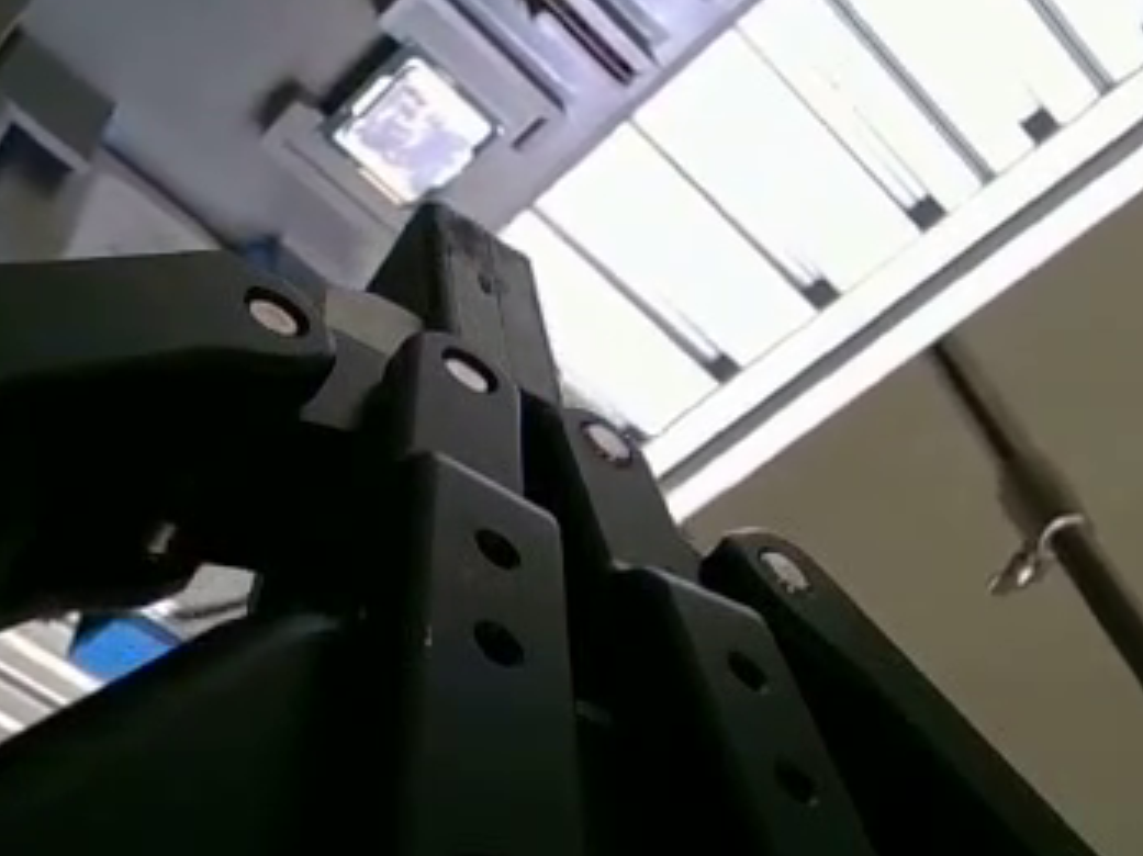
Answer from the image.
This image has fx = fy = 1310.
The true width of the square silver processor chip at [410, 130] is 3.6 centimeters.
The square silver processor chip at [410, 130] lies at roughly 35.5 centimeters from the camera.
